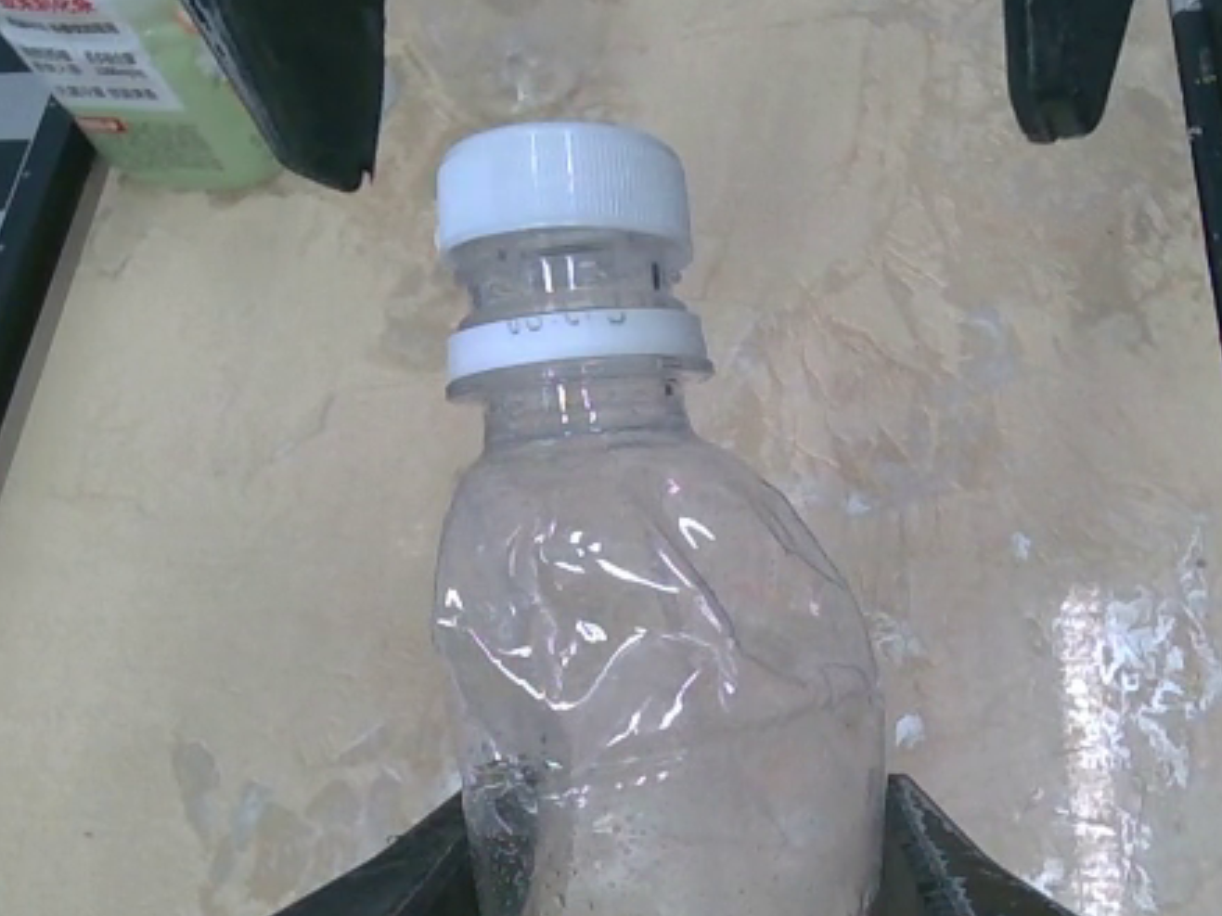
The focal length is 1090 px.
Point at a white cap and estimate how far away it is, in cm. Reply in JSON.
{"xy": [558, 174], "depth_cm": 11.6}
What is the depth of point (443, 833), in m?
0.12
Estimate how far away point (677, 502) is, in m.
0.12
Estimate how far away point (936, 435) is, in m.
0.36
